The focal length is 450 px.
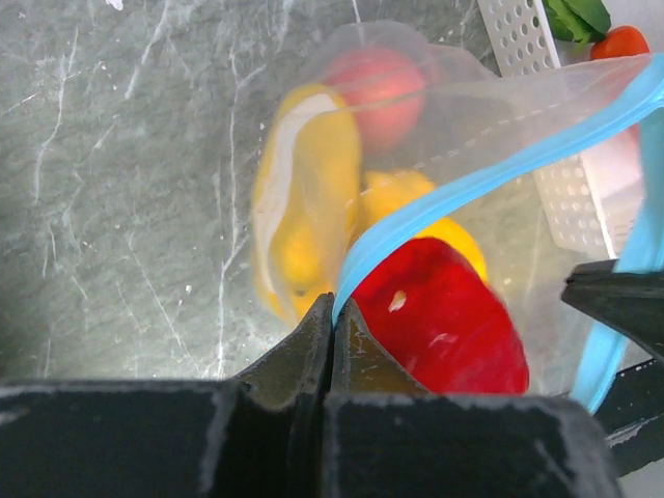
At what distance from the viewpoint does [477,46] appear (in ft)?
1.278

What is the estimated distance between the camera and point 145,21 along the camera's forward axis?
0.345 m

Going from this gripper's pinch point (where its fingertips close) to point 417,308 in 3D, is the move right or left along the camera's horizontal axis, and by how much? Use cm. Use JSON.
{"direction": "right", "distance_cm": 3.1}

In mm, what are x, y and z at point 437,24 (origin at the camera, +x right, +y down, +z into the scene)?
(91, -194, 382)

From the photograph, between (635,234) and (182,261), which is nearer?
(635,234)

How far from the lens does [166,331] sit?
371 millimetres

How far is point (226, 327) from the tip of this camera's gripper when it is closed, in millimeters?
250

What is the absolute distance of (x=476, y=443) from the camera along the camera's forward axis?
3.1 centimetres

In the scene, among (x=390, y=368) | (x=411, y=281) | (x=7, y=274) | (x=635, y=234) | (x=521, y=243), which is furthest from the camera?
(x=521, y=243)

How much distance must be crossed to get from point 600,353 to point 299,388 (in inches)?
6.37

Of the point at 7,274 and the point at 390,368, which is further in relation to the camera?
the point at 7,274

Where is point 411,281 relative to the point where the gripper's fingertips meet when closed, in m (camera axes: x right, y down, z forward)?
(0.030, -0.005, 0.032)

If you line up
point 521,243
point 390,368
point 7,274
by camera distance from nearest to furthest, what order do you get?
point 390,368
point 7,274
point 521,243

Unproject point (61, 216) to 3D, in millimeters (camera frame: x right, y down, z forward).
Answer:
(-204, -25, 349)

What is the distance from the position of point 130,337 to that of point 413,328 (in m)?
0.279

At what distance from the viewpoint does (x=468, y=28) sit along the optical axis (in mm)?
386

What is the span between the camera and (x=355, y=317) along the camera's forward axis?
0.389ft

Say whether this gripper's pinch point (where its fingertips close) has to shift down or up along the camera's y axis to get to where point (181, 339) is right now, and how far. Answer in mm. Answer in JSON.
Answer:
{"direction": "down", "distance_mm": 56}

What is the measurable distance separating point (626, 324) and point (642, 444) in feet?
1.388

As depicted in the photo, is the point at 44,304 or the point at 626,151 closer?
the point at 44,304

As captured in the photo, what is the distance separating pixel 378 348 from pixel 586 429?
0.219 feet

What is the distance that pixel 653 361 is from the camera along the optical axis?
458 mm

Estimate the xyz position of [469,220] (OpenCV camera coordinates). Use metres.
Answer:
(0.127, -0.026, 0.406)

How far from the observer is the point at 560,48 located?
39.8cm

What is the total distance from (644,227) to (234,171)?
29.3cm

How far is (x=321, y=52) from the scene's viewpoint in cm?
36.8

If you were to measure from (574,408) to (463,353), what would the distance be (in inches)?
5.51
